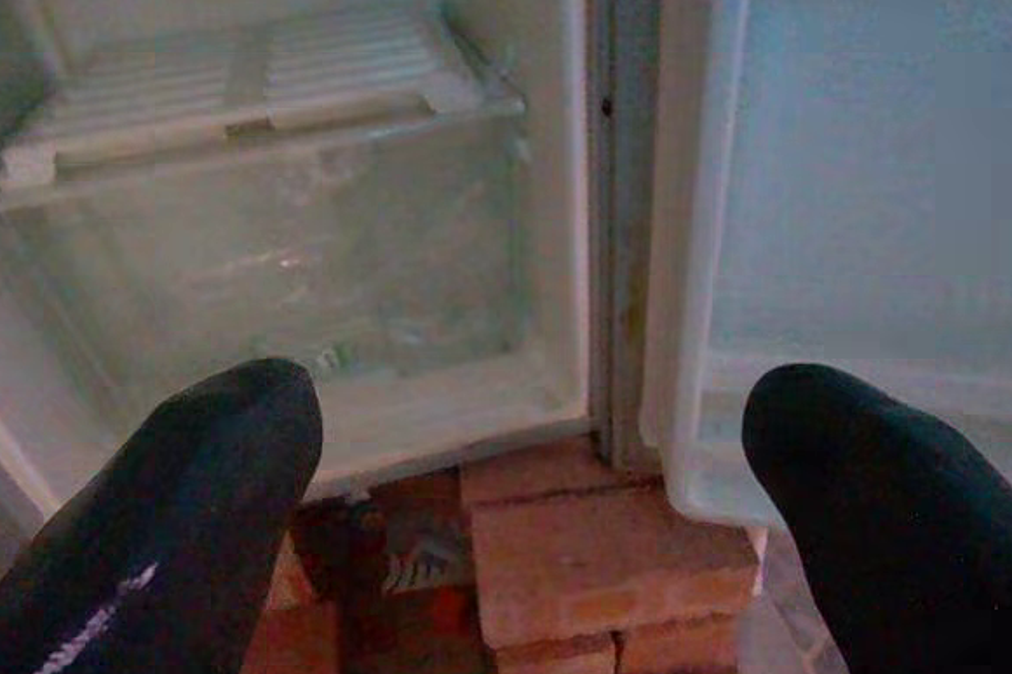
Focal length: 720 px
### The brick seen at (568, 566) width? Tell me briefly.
3.9 inches wide.

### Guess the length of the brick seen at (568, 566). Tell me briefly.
Approximately 7.8 inches.

